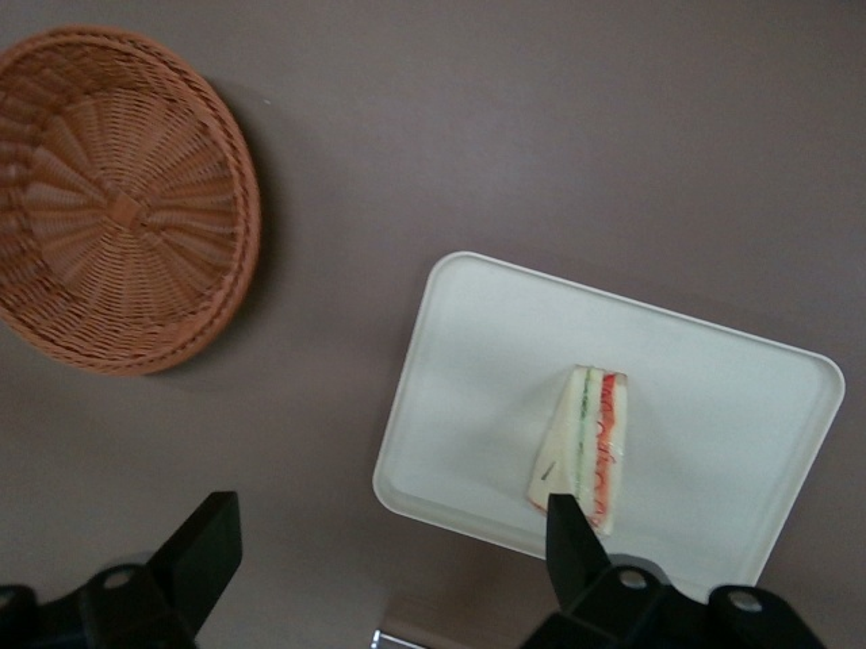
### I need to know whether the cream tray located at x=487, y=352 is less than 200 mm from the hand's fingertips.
no

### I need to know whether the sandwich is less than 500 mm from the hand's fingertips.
yes

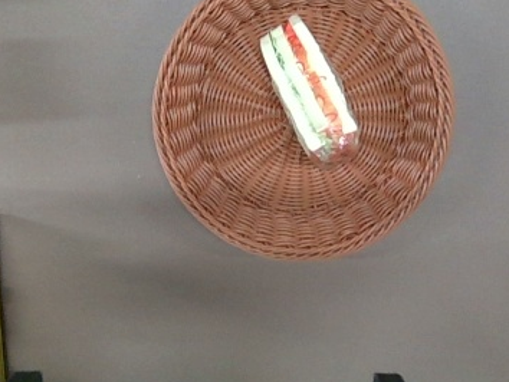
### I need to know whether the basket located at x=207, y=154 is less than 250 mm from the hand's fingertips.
no

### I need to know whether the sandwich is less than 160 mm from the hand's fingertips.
no

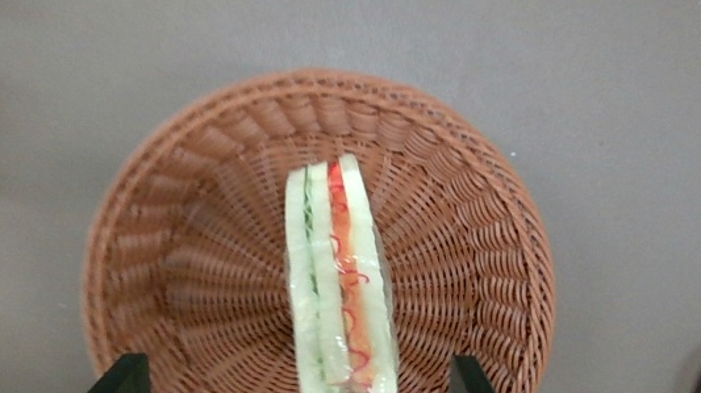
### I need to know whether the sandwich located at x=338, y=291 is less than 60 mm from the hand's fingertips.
no

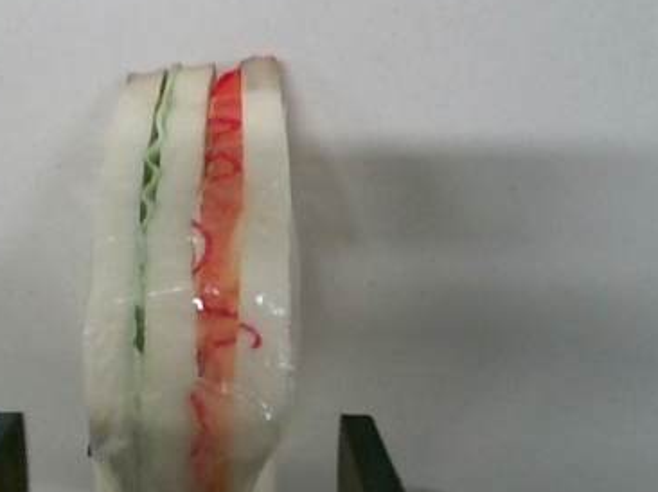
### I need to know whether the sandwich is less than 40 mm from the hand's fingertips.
yes

